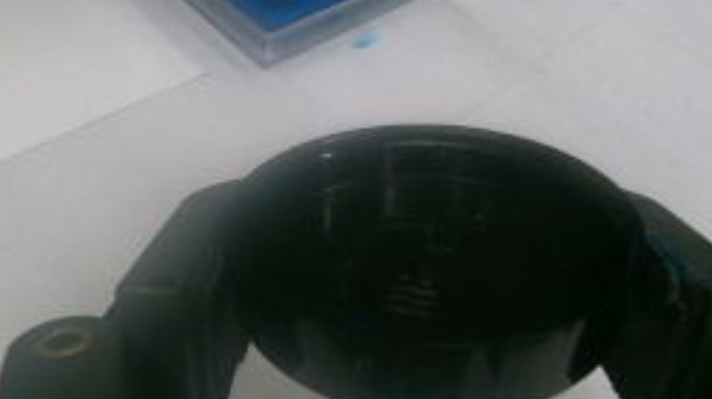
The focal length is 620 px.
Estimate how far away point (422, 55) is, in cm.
22.3
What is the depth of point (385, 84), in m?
0.210
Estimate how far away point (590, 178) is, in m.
0.101
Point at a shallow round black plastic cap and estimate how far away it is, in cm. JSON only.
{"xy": [434, 243], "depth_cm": 11.2}
